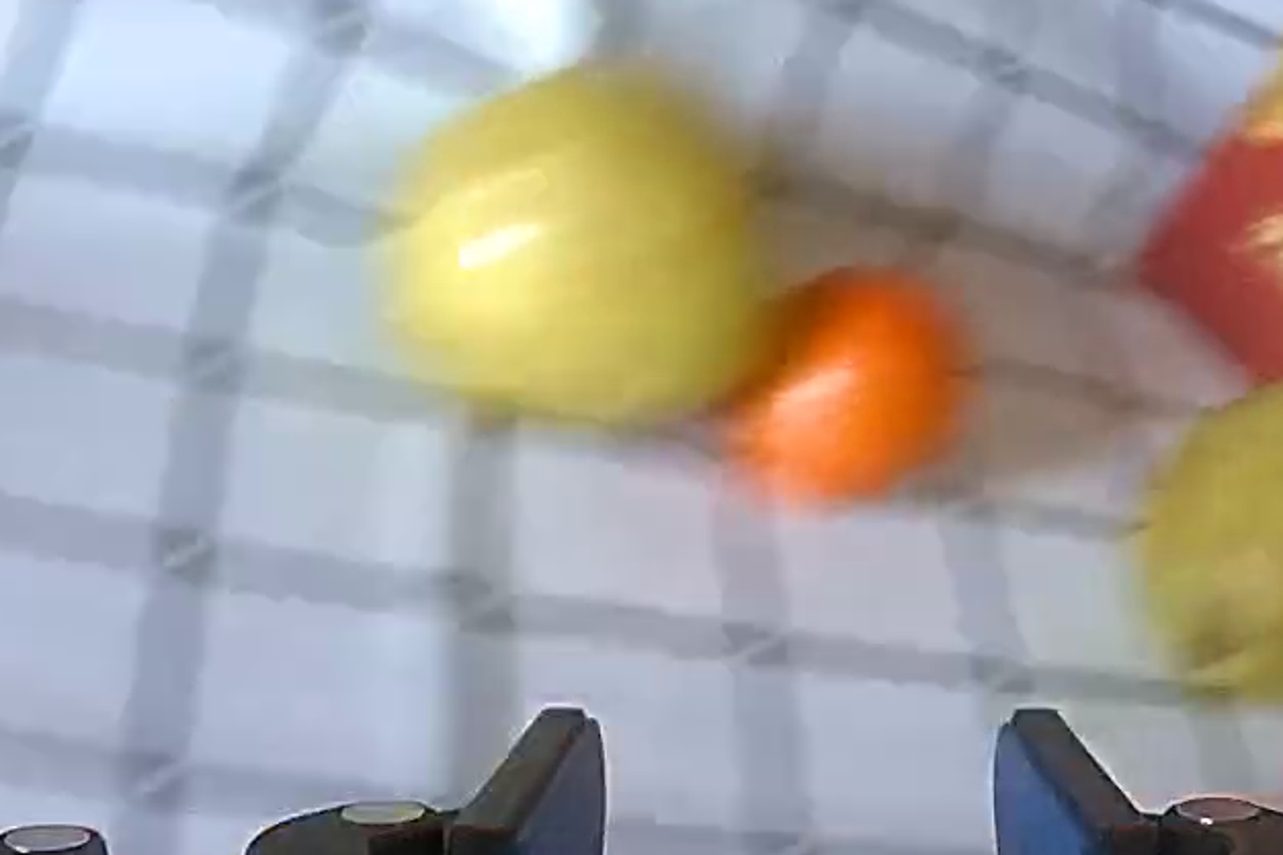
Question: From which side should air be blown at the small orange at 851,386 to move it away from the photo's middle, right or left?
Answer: left

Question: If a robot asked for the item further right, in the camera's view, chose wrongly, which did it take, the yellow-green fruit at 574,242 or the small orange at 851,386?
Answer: the yellow-green fruit

